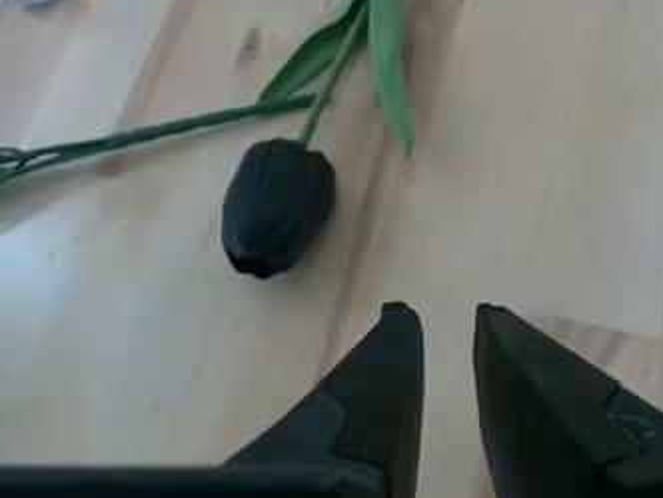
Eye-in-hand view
Question: Distance from camera: which is greater, the surface at (264, 395) or the surface at (272, 45)?
Answer: surface at (272, 45)

Question: Which is more close to camera, the surface at (538, 341) or the surface at (592, 27)?
Answer: surface at (538, 341)

Question: I need to know if the surface at (274, 303) is closer than 30 cm to the camera. Reply YES or NO.
Answer: YES.

Question: What depth would a depth sensor at the camera report for the surface at (472, 33)? I need it in cm. Just the number.
Answer: 23.9

Question: Taking 58 cm as the threshold, is the surface at (446, 59) beyond it from the camera? Reply YES or NO.
Answer: NO.

Question: How far apart, point to point, are the surface at (264, 395) and the surface at (272, 45)? I need it in cm. Just the number.
Answer: 14.1

